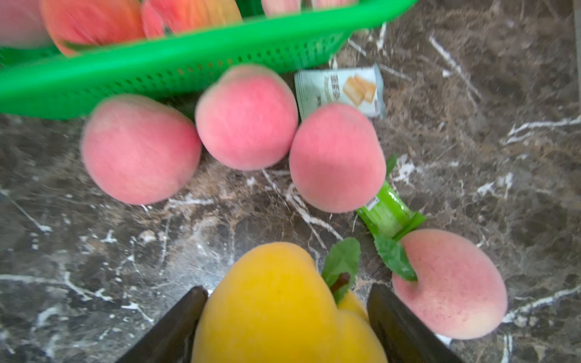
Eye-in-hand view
the white snack packet ahead of fingertips along the tool axis	16 cm
L/R offset from the fingertips to the green basket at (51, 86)	left: 13 cm
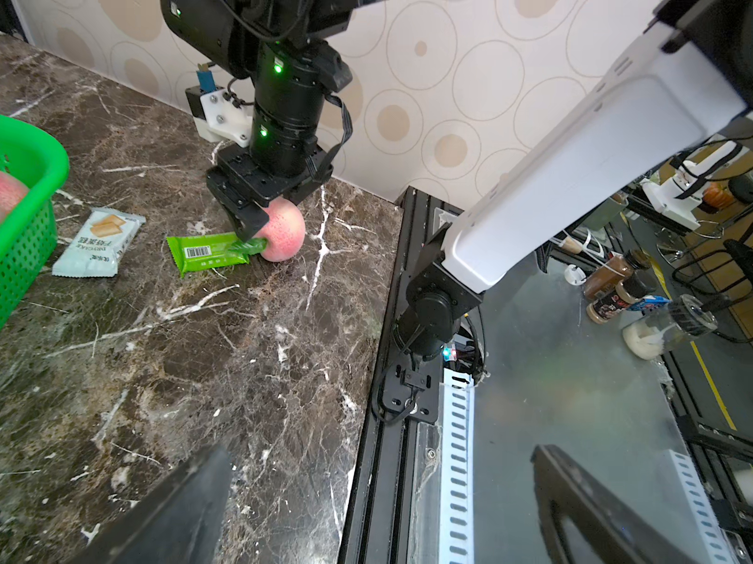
the green wrapper at (207, 251) ahead of fingertips along the tool axis	29 cm
L/R offset from the fingertips to the green wrapper at (207, 251)	left: 20 cm
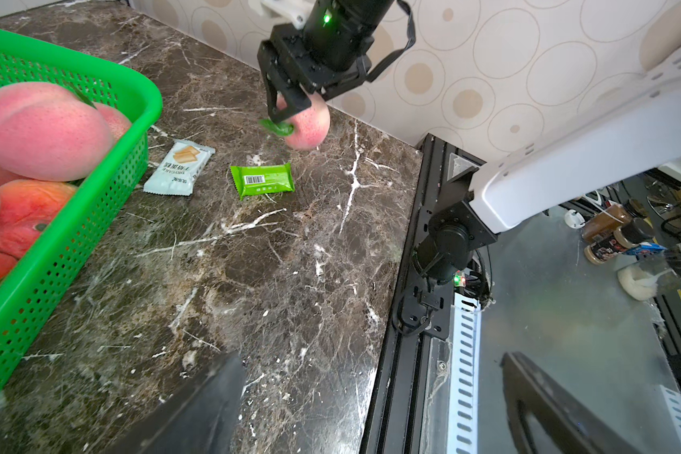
the green wrapper ahead of fingertips along the tool axis	30 cm
L/R offset from the fingertips to the green wrapper	left: 15 cm
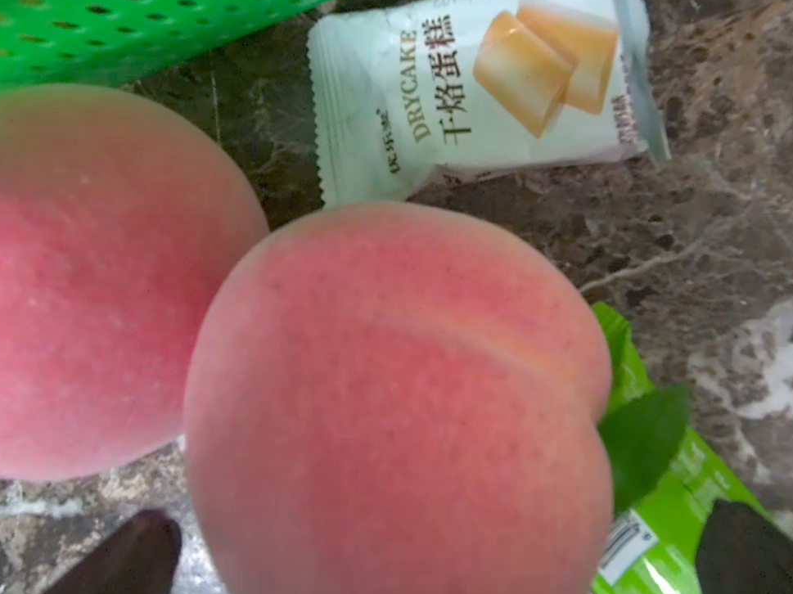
the pale snack packet ahead of fingertips along the tool axis	7 cm
L/R offset from the fingertips to the pale snack packet	right: 1 cm
